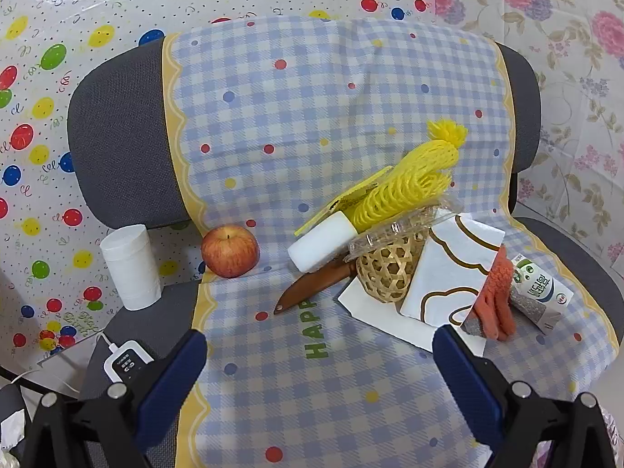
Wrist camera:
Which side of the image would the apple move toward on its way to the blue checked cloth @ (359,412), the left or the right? right
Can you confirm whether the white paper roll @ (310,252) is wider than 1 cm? Yes.
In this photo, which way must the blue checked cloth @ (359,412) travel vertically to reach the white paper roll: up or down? up
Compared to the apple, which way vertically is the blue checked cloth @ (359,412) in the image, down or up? down
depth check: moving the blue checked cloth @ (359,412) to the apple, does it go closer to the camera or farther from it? farther
